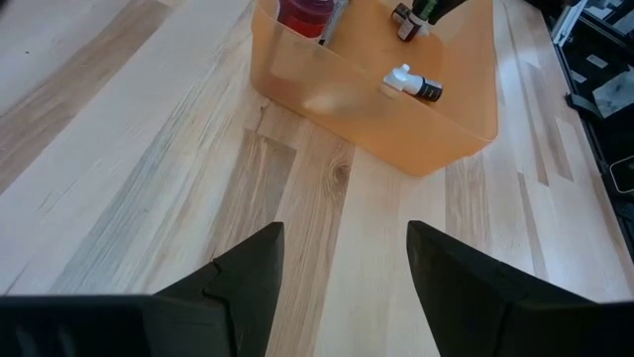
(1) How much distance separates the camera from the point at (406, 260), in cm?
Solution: The distance from the camera to the point at (406, 260) is 22.6 centimeters.
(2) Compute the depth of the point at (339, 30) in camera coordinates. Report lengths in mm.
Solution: Measured from the camera, the point at (339, 30) is 331 millimeters away.
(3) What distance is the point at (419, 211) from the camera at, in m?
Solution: In camera coordinates, the point at (419, 211) has a depth of 0.253 meters.
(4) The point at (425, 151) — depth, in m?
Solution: From the lens, the point at (425, 151) is about 0.238 meters away.
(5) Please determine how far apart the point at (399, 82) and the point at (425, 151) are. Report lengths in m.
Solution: From the point at (399, 82) to the point at (425, 151) it is 0.062 meters.
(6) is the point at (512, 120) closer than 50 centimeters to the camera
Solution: yes
